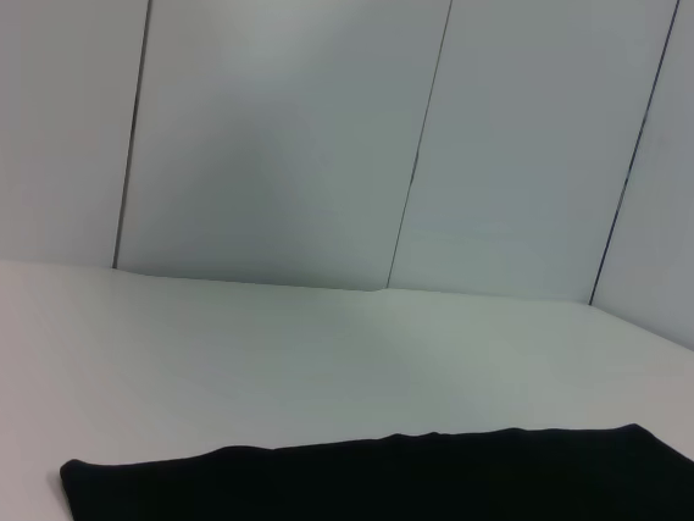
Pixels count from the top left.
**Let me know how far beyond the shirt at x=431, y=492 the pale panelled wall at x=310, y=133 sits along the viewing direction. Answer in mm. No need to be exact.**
445 millimetres.

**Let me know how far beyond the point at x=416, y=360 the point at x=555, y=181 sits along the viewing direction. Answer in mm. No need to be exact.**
363 millimetres.

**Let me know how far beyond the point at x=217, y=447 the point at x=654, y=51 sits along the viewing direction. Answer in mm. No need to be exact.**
648 millimetres.

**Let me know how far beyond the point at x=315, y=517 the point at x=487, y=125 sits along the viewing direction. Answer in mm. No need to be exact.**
626 millimetres.

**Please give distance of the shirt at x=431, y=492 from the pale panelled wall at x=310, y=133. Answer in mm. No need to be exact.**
562 millimetres.

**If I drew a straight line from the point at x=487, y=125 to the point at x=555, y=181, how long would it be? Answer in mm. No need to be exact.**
164 millimetres.

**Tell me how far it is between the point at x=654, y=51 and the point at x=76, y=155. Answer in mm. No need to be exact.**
867 millimetres.

